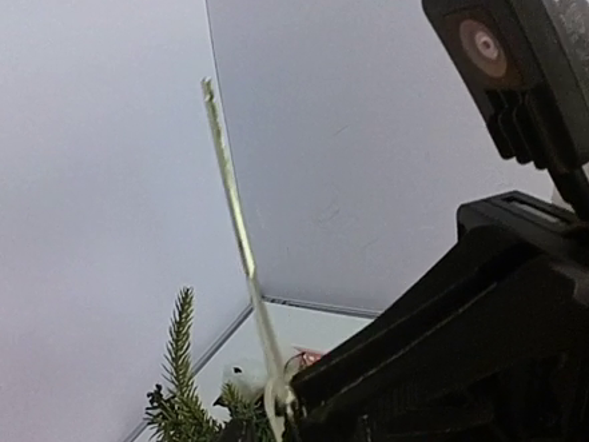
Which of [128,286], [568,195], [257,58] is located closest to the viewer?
[568,195]

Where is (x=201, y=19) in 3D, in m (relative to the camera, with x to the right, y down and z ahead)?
(-0.181, -0.384, 0.800)

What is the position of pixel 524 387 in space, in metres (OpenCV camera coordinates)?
(0.057, 0.042, 0.099)

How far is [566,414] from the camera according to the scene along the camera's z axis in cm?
9.3

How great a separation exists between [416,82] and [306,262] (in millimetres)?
444

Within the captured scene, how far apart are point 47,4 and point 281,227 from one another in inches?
24.63

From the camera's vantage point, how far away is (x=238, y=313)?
98.4 centimetres

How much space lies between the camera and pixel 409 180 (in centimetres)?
79.4

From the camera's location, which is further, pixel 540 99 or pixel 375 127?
pixel 375 127

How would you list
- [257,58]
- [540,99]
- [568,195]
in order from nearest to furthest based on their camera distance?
[540,99] → [568,195] → [257,58]

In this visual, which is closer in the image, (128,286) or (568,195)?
(568,195)

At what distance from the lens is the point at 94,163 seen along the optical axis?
61.7cm

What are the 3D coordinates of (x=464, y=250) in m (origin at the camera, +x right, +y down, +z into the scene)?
(0.048, 0.009, 0.123)

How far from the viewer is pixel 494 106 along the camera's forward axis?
0.103 metres

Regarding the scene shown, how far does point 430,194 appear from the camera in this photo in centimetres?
78.7

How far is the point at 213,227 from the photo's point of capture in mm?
888

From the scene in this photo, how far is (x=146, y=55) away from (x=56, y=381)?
1.715 ft

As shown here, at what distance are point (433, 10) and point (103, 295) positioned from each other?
2.148 ft

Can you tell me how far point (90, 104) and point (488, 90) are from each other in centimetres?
61.6

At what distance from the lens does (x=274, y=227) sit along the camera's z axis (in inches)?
37.95

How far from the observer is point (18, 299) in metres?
0.510

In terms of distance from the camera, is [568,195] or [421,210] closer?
[568,195]

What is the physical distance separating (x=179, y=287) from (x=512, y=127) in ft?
2.516
